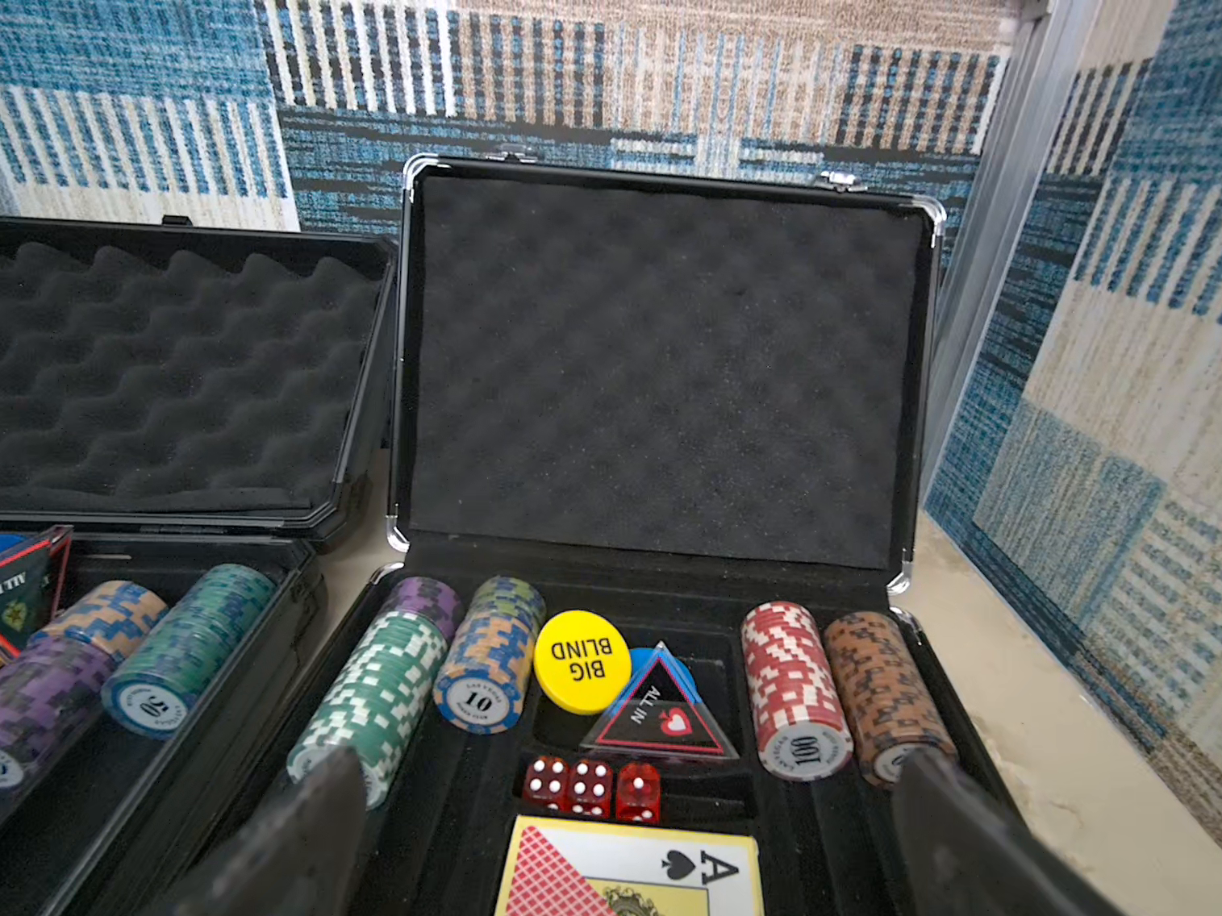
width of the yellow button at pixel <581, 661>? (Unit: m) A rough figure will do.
0.05 m.
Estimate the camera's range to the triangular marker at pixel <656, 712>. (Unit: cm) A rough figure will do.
25 cm.
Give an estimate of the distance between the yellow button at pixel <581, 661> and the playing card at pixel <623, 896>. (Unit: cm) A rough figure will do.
10 cm.
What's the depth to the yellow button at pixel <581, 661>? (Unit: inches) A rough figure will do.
11 in.
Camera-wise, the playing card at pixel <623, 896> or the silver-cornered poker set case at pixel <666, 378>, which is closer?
The playing card.
